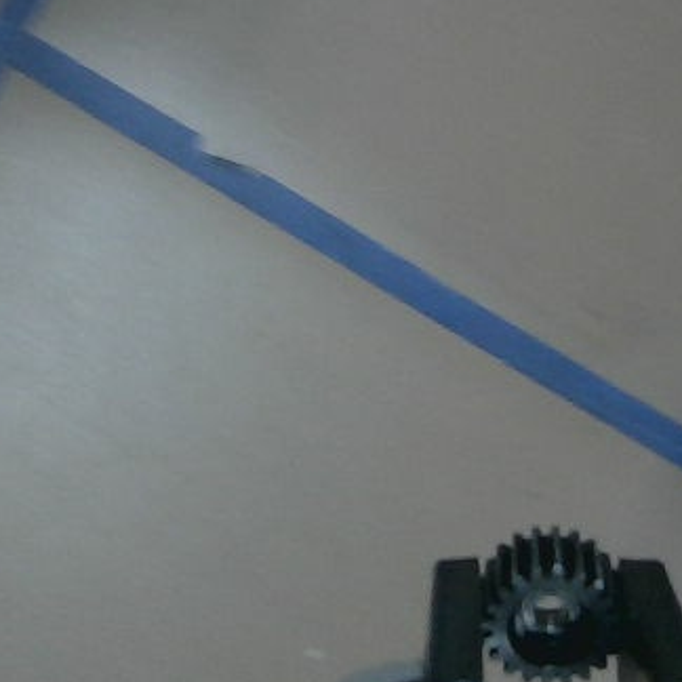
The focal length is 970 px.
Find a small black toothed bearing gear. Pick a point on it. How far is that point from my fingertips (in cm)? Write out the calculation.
Where the fingertips would meet: at (550, 628), depth ≈ 16.0 cm
Small black toothed bearing gear: at (548, 626), depth ≈ 14.8 cm
Forward = object depth − fingertip depth = 14.8 − 16.0 = -1.2 cm
Right of the fingertips ≈ -0.1 cm
Down from the fingertips ≈ -0.5 cm
Distance = √(forward² + right² + down²) = √((-1.2)² + (-0.1)² + (-0.5)²) = 1.3 cm
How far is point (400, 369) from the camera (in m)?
0.252
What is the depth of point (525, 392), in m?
0.253
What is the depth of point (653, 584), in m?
0.147
